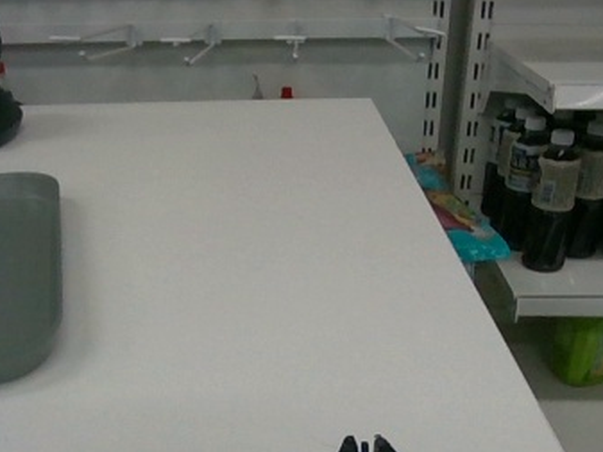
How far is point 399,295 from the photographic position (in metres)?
0.419

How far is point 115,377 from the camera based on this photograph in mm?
340

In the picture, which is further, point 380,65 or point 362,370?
point 380,65

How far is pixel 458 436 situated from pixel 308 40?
40.14 inches

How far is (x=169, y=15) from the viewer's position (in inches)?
47.78

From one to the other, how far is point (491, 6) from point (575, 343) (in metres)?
0.592

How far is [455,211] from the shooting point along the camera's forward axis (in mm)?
1080

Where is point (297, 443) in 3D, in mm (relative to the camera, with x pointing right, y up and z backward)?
(-2, -93, -299)

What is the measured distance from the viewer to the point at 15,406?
32.1cm

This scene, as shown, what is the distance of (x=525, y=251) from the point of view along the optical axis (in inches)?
44.28

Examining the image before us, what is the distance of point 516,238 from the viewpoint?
115.7 cm

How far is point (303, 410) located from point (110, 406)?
0.291ft

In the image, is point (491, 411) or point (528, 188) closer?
point (491, 411)

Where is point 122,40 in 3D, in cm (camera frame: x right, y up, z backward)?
(-29.8, 30.8, -122.3)

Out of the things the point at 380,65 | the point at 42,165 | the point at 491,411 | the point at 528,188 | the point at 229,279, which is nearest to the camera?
the point at 491,411

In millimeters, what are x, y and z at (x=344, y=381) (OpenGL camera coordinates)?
(21, -75, -342)

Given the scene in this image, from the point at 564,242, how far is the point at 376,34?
459 millimetres

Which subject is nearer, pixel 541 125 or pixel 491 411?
pixel 491 411

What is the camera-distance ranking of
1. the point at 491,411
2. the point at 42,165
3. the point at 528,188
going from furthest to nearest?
the point at 528,188, the point at 42,165, the point at 491,411

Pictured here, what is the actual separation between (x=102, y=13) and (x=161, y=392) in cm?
101.1

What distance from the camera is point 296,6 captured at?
121.7cm

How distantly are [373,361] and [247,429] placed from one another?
80 mm

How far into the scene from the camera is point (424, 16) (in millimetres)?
1235
